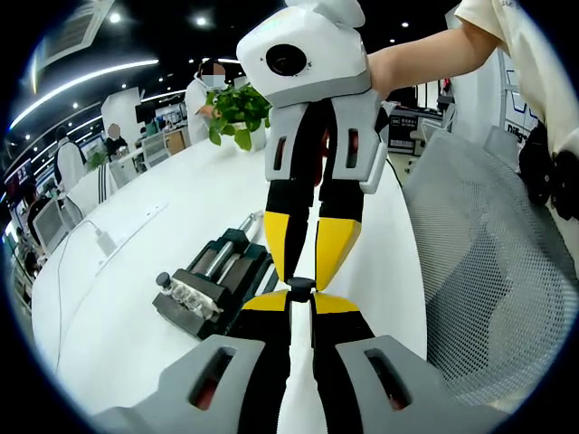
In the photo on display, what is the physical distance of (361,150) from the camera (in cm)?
9.8

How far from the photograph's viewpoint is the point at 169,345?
0.143 meters

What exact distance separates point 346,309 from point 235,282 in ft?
0.495

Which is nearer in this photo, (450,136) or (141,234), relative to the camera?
(450,136)

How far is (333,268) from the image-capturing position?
107 millimetres

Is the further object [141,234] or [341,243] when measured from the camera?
[141,234]

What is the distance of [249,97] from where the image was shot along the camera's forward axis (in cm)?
58.7

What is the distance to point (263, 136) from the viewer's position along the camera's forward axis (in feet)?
2.354

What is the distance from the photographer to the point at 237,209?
14.74 inches

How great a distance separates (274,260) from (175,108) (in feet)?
20.795

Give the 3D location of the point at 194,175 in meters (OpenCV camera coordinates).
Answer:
(-0.353, -0.119, 0.593)

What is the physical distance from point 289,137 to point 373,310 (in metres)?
0.188

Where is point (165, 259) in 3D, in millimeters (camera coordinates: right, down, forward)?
(-226, 86, 265)

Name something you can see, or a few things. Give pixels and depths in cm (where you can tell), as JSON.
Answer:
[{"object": "plant", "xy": [237, 109], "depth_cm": 59.5}, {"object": "vise", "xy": [227, 272], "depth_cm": 21.1}, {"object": "mesh chair", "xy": [488, 279]}, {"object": "small dark rubber stopper", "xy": [300, 286], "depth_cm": 11.5}]

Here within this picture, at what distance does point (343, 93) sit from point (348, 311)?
121 millimetres

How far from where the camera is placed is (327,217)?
108 millimetres

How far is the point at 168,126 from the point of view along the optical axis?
4.178 m

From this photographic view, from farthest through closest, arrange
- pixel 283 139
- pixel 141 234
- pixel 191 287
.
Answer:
pixel 141 234 → pixel 191 287 → pixel 283 139
